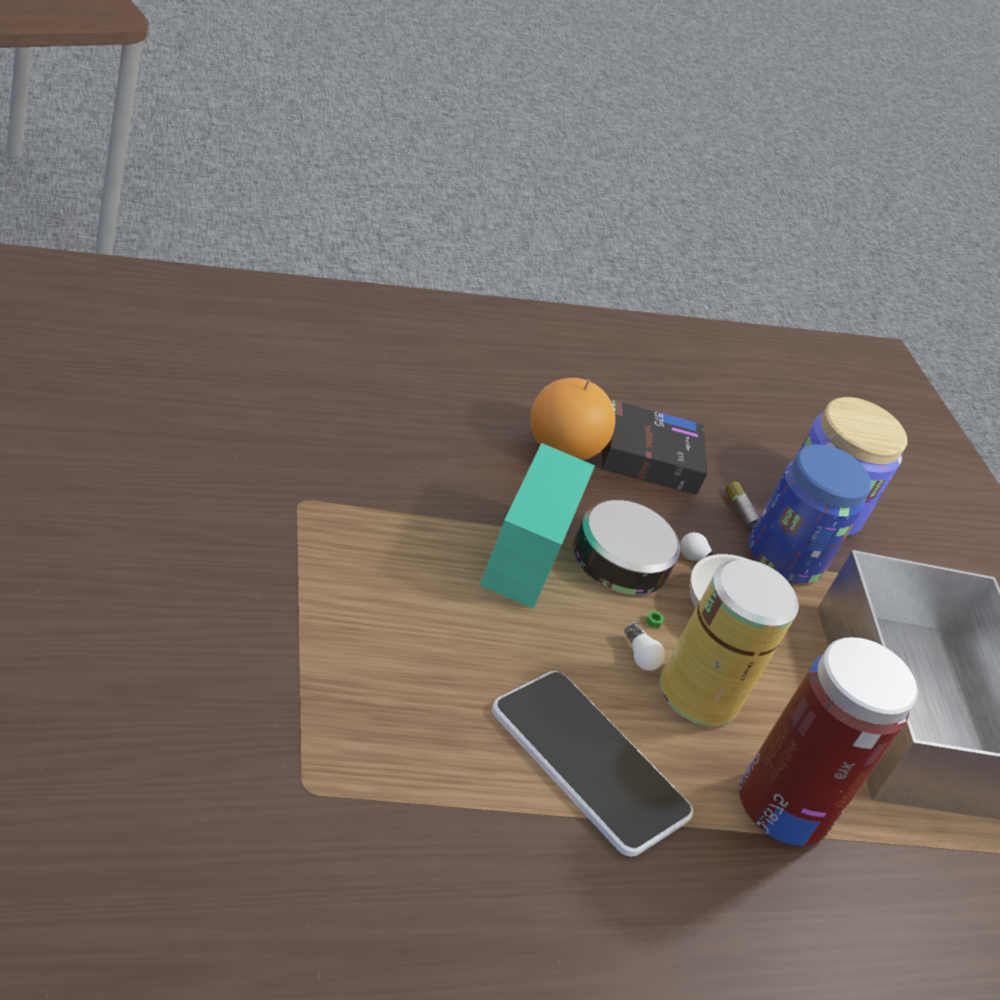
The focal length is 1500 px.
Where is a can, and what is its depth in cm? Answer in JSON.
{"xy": [626, 547], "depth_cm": 122.3}
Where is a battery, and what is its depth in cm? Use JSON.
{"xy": [742, 504], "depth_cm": 135.2}
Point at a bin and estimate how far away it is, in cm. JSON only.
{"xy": [945, 670], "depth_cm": 127.4}
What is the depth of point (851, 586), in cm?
123.7
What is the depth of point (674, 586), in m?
1.259
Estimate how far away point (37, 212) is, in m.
2.623
